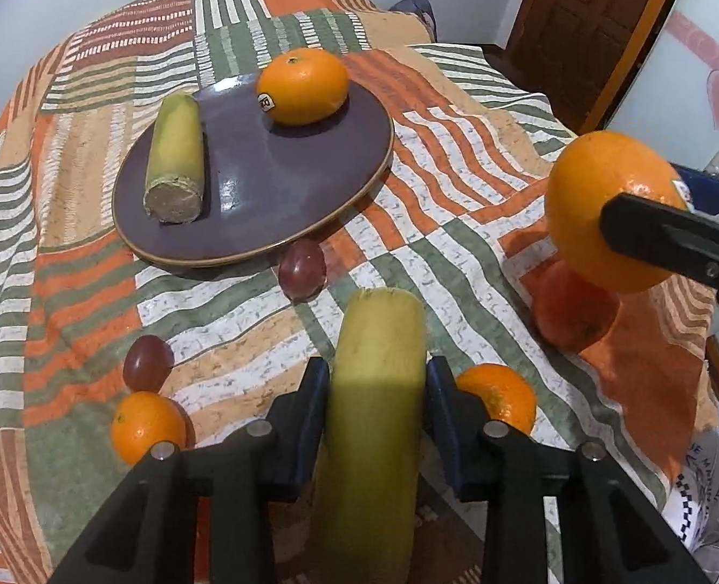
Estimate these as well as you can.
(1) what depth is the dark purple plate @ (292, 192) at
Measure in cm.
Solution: roughly 18.0 centimetres
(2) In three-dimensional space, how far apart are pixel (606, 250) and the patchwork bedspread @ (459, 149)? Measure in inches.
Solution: roughly 6.0 inches
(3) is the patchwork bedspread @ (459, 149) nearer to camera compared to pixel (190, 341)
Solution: no
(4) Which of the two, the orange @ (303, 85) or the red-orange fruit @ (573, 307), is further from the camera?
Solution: the orange
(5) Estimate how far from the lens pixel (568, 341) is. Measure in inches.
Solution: roughly 5.1 inches
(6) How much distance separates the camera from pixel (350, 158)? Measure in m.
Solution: roughly 0.186 metres
